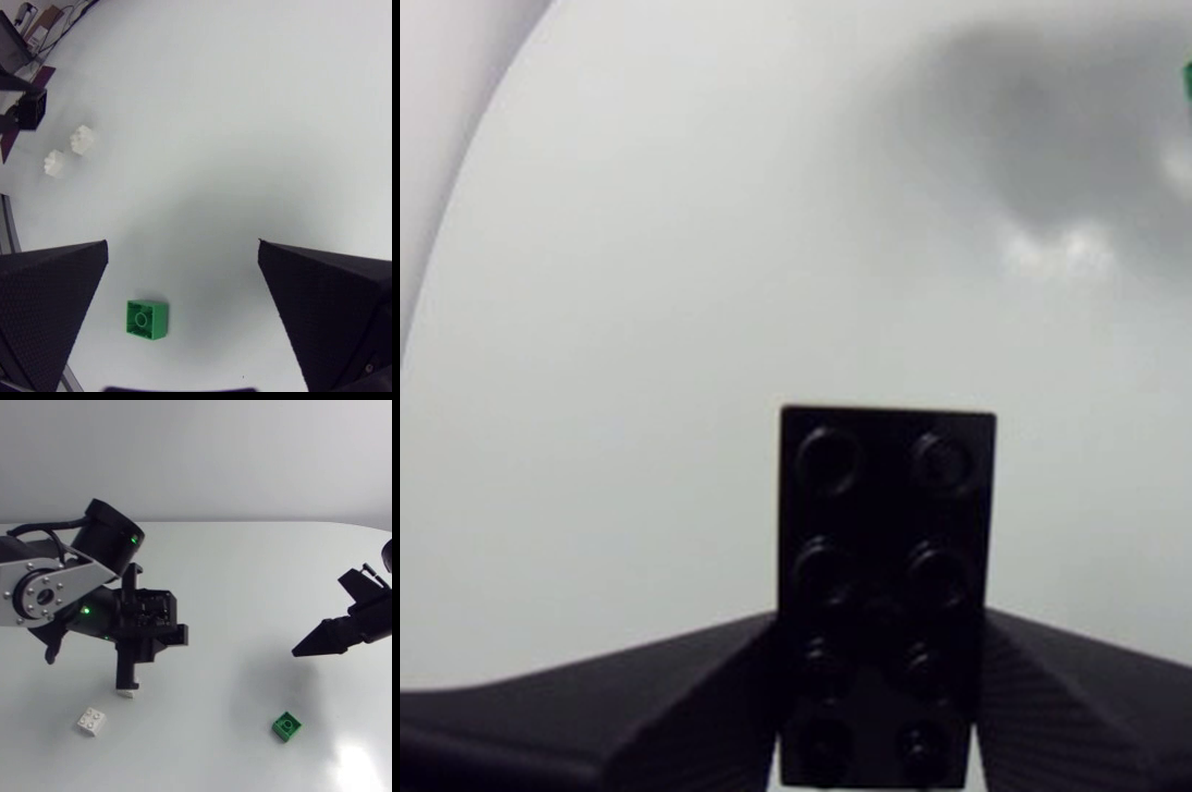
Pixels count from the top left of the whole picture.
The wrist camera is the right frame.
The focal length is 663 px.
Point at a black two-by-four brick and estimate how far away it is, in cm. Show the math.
Pixel: (891, 569)
Opposite edges: (778, 595), (983, 605)
Size in pixels = sqrt((983 - 778)^2 + (605 - 595)^2) = 205 px
Real size: about 3.1 cm
Distance = focal length * real size / size in pixels = 663 * 3.1 / 205 = 10.0 cm
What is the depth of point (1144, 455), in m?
0.204
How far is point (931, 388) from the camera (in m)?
0.246
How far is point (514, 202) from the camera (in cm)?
46.6
